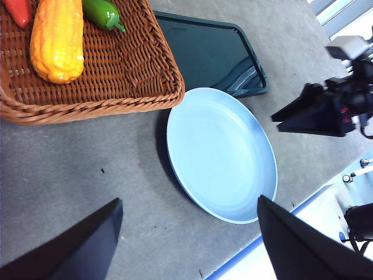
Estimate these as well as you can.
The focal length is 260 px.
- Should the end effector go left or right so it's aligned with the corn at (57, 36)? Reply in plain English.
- To reach the corn at (57, 36), the hand has to go left.
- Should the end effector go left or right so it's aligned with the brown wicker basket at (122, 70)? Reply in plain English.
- To reach the brown wicker basket at (122, 70), the hand has to go left.
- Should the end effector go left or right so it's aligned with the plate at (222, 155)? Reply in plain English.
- To reach the plate at (222, 155), the hand has to go right.
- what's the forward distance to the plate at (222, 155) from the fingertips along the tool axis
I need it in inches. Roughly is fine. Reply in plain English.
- For the fingertips to be even with the plate at (222, 155), the arm must advance 10 in.
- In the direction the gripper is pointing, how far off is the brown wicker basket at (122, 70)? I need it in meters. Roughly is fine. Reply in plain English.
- Moving straight along its axis, the tool tip reaches the level of the brown wicker basket at (122, 70) after 0.25 m.
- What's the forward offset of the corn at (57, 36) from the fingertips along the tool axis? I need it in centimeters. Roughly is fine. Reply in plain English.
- Moving straight along its axis, the tool tip reaches the level of the corn at (57, 36) after 17 cm.
